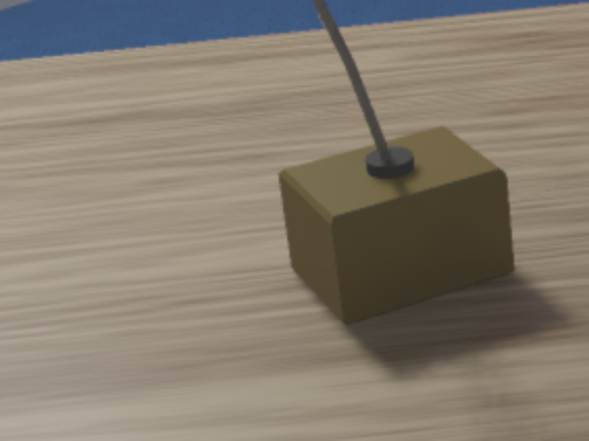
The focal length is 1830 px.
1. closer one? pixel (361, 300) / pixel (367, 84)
Pixel (361, 300).
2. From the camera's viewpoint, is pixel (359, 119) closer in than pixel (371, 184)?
No.
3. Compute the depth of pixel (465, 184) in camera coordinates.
About 0.671 metres.
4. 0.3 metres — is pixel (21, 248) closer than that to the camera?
No.
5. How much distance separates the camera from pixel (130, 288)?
About 0.725 metres.
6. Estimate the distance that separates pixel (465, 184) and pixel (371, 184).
About 0.035 metres.
